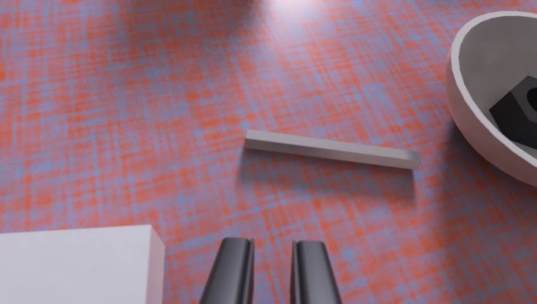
Along the tool axis, the driver bit located at (331, 149) sits beyond the tool tip by 5cm.
Measured against the claw, the driver bit located at (331, 149) lies right.
The along-axis distance from the fingertips to the nut located at (518, 113) works out to 6cm.
The gap between the jaw tips and pixel (66, 151) is about 9cm.
